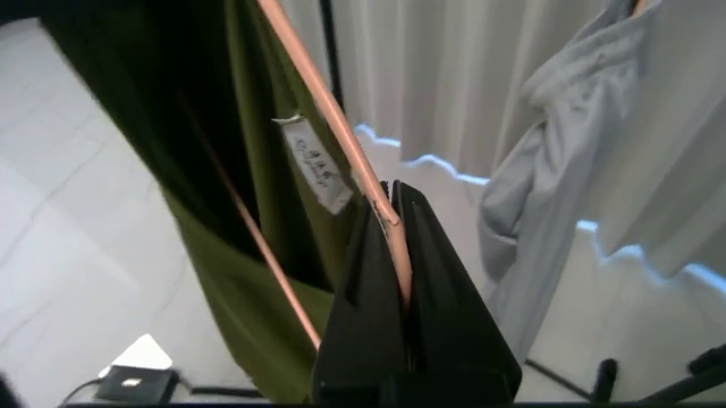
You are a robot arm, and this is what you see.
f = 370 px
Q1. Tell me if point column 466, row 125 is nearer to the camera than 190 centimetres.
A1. yes

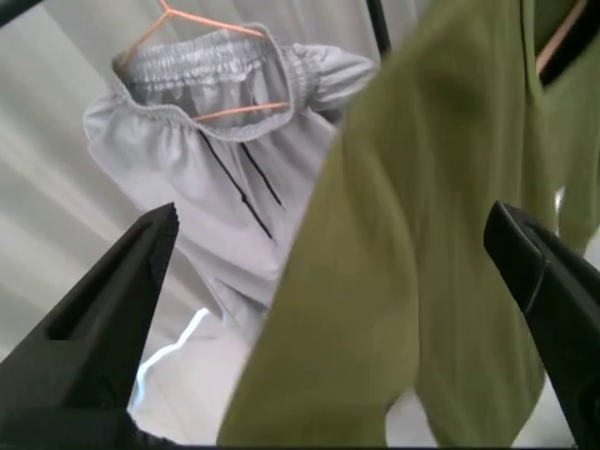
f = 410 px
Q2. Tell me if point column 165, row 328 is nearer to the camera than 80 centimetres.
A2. no

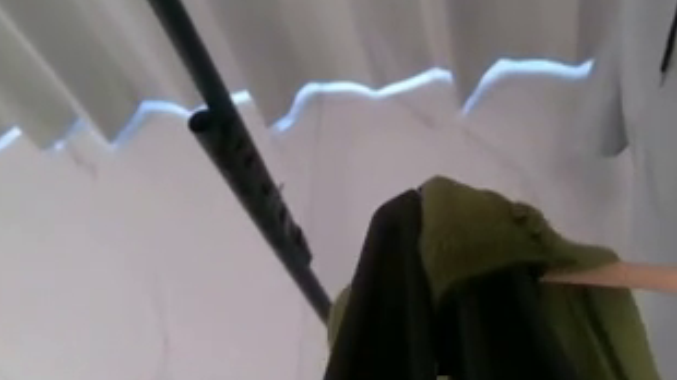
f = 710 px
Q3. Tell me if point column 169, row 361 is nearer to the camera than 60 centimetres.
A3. no

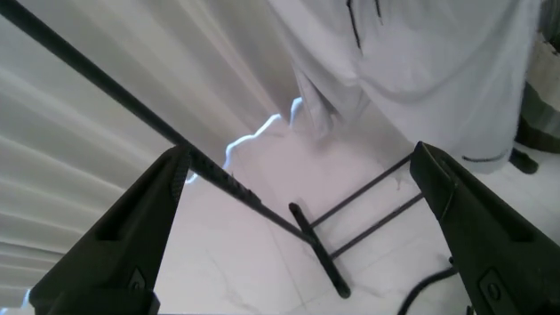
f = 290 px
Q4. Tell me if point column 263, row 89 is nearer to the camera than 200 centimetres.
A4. yes

